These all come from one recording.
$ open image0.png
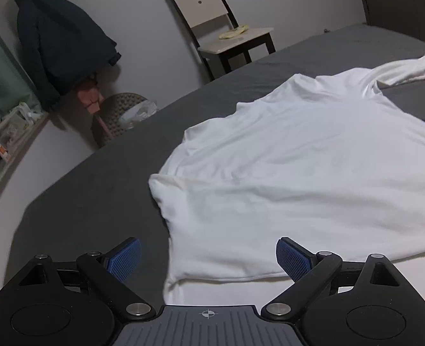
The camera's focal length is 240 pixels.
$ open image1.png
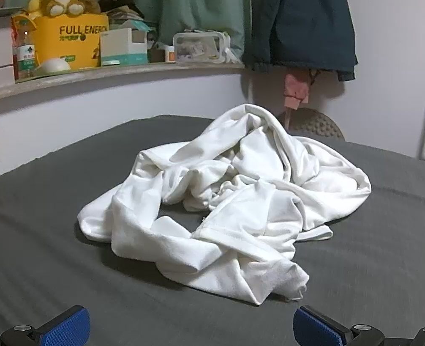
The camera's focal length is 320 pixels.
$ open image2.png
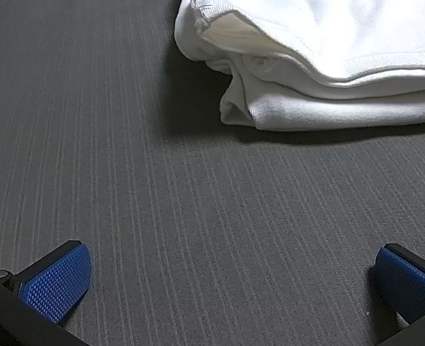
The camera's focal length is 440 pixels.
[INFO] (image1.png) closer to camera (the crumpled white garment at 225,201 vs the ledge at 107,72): The crumpled white garment.
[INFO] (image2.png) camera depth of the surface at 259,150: 7.4 in.
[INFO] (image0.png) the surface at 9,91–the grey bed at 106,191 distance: 39.6 in.
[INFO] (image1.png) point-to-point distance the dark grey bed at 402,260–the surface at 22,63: 43.2 in.
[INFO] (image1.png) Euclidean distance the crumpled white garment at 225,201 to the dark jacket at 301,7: 52.9 in.
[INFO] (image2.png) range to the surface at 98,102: 9.1 in.
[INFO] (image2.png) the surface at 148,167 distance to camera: 7.3 in.
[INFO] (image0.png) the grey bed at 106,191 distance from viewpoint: 18.8 in.
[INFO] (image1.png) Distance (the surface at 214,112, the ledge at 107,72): 26.6 in.
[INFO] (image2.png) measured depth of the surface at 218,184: 6.8 in.
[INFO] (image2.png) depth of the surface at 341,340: 4.7 in.
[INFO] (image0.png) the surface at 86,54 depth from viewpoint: 42.3 in.
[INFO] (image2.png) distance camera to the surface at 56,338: 2.9 in.
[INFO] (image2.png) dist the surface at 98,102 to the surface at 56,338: 6.9 in.
